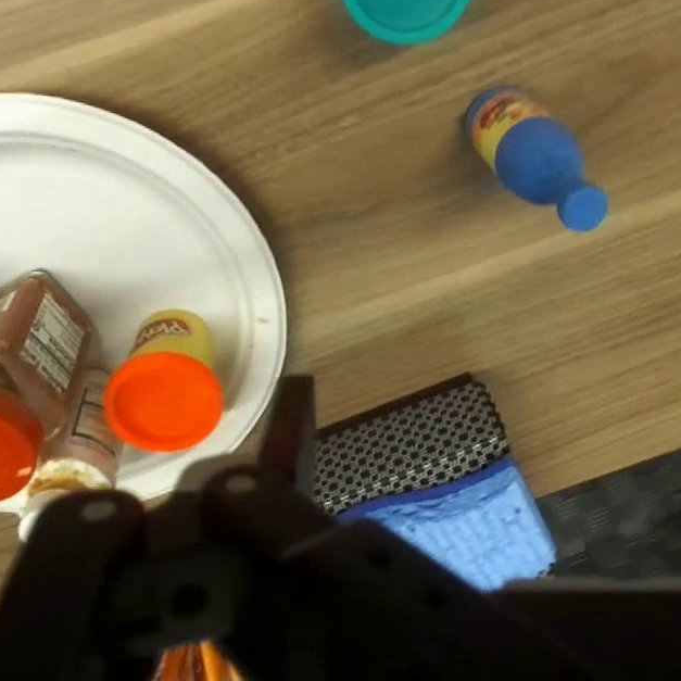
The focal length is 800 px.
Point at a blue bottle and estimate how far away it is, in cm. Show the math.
Pixel: (524, 141)
Endpoints: (508, 189), (567, 130)
Span in pixels = √((567 - 508)² + (189 - 130)²) = 83 px
Actual span ≈ 3.2 cm
Depth = focal length · actual span / span in pixels = 800 · 3.2 / 83 = 30.8 cm
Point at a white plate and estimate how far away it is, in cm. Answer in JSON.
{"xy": [2, 185], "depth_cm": 34.8}
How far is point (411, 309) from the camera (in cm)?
41.3
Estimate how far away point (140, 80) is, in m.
0.339
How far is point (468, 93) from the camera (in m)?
0.364
